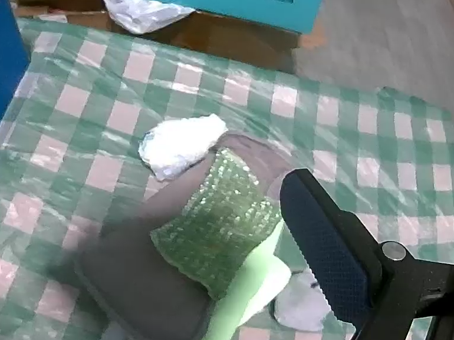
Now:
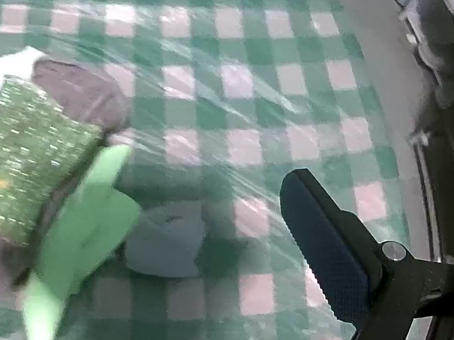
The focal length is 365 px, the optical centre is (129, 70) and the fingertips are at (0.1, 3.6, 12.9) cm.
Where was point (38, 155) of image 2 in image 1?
[245, 225]
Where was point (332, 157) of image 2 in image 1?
[426, 246]
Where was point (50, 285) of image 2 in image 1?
[217, 333]
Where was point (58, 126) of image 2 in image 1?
[258, 201]
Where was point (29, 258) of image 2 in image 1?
[211, 309]
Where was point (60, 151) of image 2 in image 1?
[260, 223]
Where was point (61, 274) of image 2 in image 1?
[227, 323]
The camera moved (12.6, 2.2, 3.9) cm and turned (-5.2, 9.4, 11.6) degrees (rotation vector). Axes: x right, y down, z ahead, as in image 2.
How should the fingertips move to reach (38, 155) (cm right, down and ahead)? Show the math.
In image 1: (245, 225)
Lens distortion: too large to triangulate
Depth ≈ 23.0 cm
Right of the camera ≈ -6.0 cm
Down from the camera ≈ 5.6 cm
Offset = (right, down, depth) - fingertips = (-6.0, 5.6, 23.0) - (0.1, 3.6, 12.9) = (-6.1, 2.0, 10.1) cm
Would closing now pinch that exact spot? no
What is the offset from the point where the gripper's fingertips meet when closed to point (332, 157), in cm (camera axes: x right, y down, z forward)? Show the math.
In image 1: (426, 246)
Lens distortion: too large to triangulate
Depth ≈ 30.3 cm
Right of the camera ≈ 19.4 cm
Down from the camera ≈ 8.4 cm
Offset = (right, down, depth) - fingertips = (19.4, 8.4, 30.3) - (0.1, 3.6, 12.9) = (19.3, 4.8, 17.4) cm
Would closing now pinch that exact spot? no
